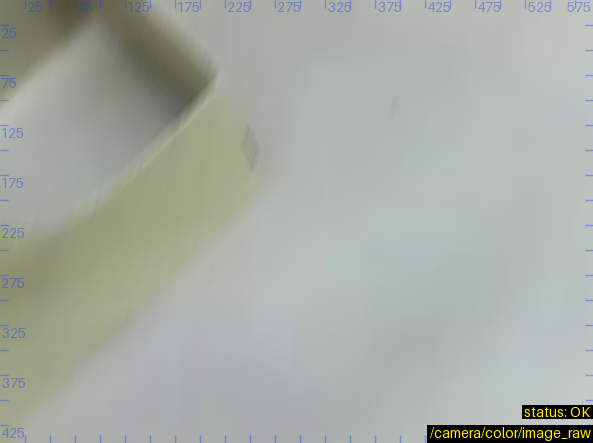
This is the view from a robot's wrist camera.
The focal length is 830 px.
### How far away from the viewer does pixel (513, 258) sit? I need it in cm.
24.0

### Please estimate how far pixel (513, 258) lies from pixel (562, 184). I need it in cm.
2.7

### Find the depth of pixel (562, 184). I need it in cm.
24.3

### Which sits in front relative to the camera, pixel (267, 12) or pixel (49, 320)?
pixel (49, 320)

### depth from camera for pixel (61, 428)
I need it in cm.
24.1

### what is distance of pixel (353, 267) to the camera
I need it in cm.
24.4

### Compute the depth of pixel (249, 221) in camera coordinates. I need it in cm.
24.9

